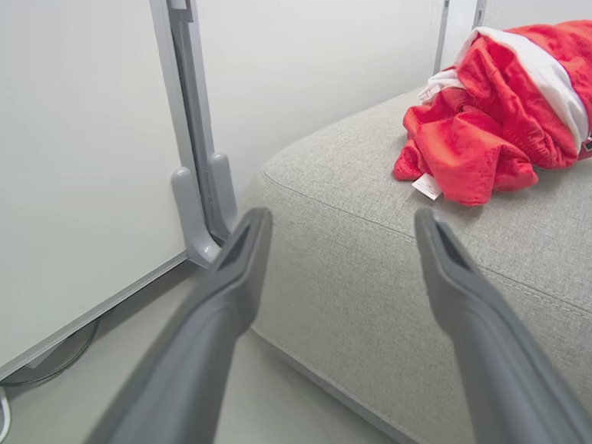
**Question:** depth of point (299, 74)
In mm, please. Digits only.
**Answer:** 804

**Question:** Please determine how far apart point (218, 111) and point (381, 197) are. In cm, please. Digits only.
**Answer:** 44

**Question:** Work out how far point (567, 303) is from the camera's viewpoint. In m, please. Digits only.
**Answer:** 0.25

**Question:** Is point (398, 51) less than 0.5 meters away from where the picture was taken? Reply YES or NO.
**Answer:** NO

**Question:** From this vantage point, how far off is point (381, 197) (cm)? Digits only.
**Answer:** 36

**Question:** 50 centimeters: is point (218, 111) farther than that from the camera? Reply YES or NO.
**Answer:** YES

